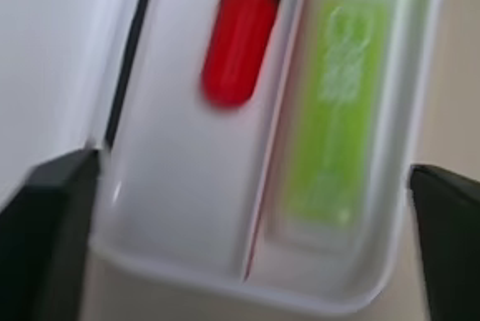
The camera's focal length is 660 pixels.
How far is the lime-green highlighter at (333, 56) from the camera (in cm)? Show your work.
Physical size ≈ 2.4 cm
Opposite edges: (299, 50), (384, 65)
Size in pixels = √((384 - 299)² + (65 - 50)²) = 86 px
Distance = focal length · physical size / size in pixels = 660 · 2.4 / 86 = 18.4 cm
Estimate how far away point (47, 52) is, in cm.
18.2
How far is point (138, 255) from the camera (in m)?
0.188
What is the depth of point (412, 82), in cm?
18.9
